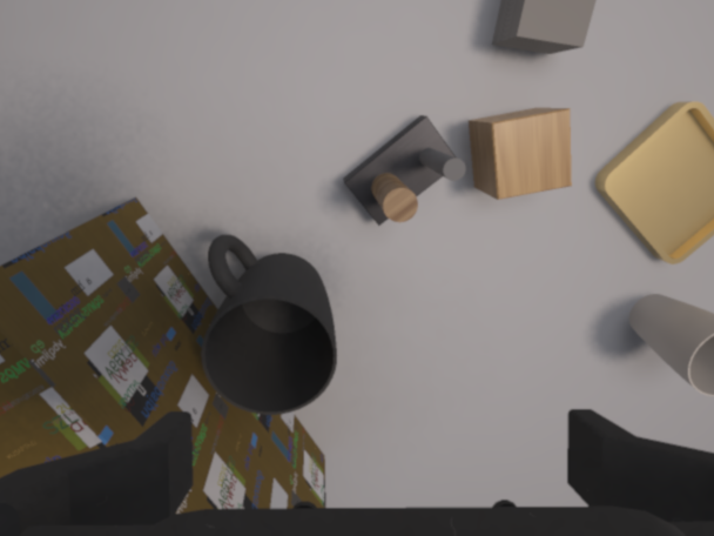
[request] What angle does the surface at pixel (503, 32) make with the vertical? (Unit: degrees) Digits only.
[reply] 0
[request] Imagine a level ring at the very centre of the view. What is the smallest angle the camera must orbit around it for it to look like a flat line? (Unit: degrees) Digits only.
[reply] 70
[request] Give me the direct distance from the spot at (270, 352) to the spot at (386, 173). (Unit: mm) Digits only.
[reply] 143
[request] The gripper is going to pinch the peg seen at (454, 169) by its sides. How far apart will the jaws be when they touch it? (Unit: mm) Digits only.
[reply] 12
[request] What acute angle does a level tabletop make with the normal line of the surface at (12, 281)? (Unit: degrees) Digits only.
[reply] 0
